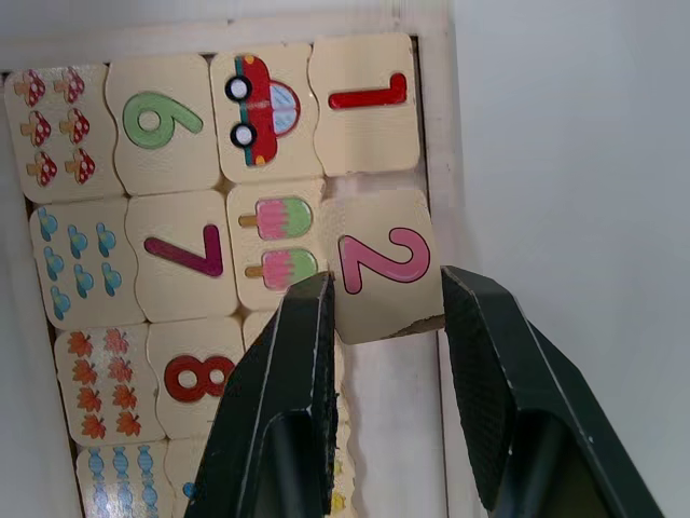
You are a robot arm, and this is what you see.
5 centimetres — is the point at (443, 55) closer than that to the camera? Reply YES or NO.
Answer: NO.
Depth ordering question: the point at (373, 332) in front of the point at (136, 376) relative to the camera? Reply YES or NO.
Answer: YES.
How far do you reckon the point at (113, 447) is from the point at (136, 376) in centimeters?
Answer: 2.4
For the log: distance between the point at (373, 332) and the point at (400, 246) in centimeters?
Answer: 2.1
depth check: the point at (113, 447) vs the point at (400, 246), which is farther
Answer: point at (113, 447)
